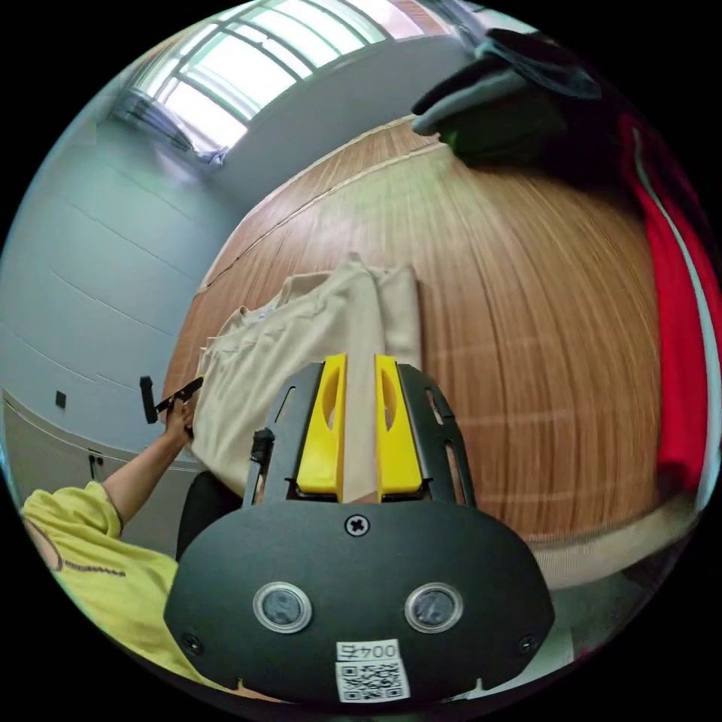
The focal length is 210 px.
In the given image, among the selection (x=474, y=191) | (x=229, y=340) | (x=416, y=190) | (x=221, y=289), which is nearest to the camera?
(x=474, y=191)

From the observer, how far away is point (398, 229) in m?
0.33

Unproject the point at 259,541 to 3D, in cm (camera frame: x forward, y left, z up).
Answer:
(3.8, 2.7, -4.5)

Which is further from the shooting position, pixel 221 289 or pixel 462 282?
pixel 221 289

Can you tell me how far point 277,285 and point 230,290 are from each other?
402 mm

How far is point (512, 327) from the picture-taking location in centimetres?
18.4

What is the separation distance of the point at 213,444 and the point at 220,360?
9.11 inches

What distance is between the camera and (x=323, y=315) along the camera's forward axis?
0.31m

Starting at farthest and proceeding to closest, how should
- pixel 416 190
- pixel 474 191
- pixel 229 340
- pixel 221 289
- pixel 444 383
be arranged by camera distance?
pixel 221 289, pixel 229 340, pixel 416 190, pixel 474 191, pixel 444 383

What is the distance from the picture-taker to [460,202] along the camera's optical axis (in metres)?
0.27

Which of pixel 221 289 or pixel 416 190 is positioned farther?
pixel 221 289

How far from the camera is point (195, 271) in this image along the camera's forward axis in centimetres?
147.8

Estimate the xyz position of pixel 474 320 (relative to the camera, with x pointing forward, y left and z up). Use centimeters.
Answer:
(21.1, -12.7, 5.1)

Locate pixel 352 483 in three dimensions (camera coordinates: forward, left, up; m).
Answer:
(0.198, 0.011, -0.123)

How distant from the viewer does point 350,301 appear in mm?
279

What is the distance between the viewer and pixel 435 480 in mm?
60

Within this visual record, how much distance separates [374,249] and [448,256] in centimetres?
14.6

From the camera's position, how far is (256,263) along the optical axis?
25.47 inches

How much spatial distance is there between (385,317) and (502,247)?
0.19m

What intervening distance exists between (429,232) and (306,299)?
0.25 meters

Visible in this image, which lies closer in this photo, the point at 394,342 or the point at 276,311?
the point at 394,342

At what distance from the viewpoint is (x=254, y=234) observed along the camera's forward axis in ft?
2.84

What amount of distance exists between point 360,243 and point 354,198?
223 mm
